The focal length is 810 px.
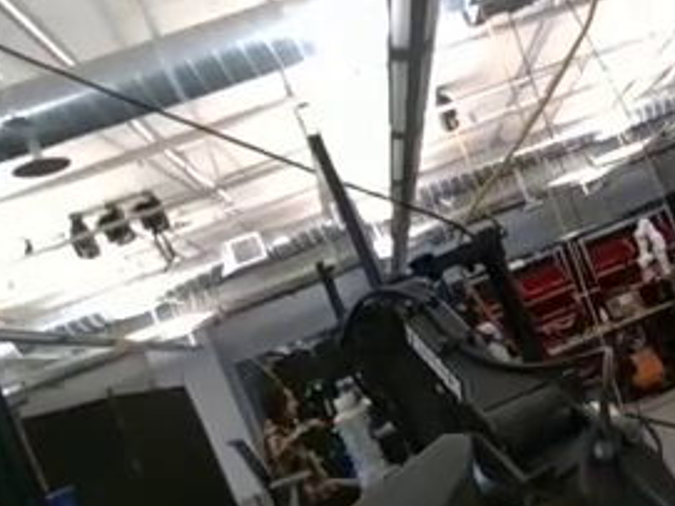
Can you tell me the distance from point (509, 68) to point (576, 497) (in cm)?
560.5

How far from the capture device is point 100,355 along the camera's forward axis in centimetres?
587.0

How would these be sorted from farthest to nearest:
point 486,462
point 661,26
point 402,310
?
point 661,26 > point 402,310 > point 486,462

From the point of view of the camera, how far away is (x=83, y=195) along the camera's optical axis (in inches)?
228.28

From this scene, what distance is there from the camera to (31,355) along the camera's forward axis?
19.452 feet

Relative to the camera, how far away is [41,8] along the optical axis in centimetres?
430.9

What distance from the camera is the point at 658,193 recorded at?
19.323 ft

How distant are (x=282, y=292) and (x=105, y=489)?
1.854 metres

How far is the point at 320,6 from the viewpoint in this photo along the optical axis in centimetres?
435.1

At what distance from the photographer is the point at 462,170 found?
19.575ft

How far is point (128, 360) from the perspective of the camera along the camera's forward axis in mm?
5951

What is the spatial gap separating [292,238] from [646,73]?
280.7 cm

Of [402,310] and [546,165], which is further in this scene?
[546,165]

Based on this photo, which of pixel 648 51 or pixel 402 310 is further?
pixel 648 51

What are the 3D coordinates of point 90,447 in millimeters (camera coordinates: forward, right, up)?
(4757, -1336, -1091)

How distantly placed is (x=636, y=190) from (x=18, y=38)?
4.098 metres

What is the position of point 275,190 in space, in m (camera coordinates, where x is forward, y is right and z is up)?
(5.942, -0.399, 0.425)

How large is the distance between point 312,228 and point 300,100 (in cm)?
102.6

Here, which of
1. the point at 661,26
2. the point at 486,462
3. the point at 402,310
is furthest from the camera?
the point at 661,26

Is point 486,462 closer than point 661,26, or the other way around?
point 486,462

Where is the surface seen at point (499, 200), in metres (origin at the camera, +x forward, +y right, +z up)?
(5.968, 1.214, 0.395)

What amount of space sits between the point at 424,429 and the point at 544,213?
5.468 meters

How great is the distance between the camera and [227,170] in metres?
5.865
